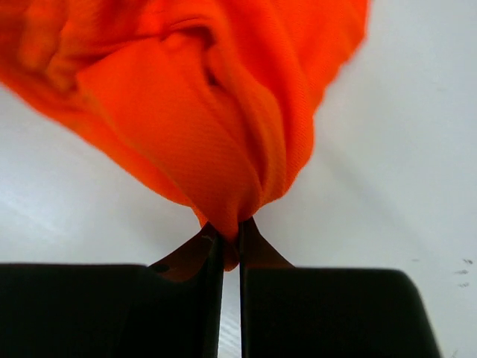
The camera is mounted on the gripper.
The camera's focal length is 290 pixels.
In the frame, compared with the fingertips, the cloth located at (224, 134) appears higher.
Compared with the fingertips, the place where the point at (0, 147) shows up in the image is higher.
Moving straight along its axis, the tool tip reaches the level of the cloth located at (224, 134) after 0.02 m.
